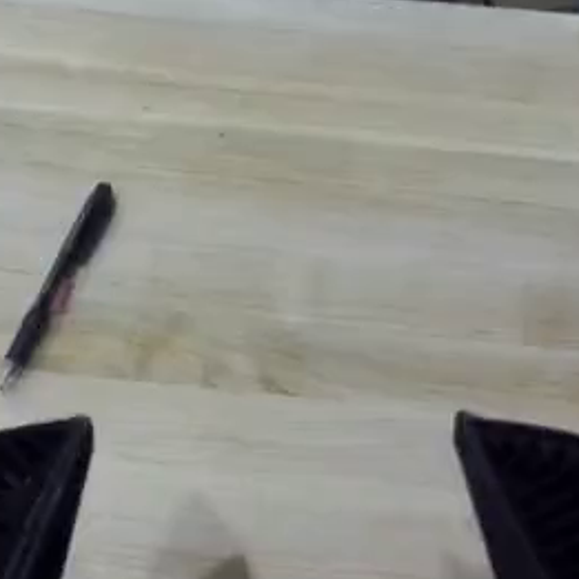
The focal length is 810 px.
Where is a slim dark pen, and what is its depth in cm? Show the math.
Location: (87, 231)
Endpoints: (1, 389), (111, 189)
Size in the image = √((111 − 1)² + (389 − 189)²) = 228 px
True size ≈ 13.9 cm
Depth = focal length × true size / size in the image = 810 × 13.9 / 228 = 49.4 cm
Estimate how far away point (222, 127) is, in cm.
52.8
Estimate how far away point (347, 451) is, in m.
0.438
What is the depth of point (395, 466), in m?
0.435
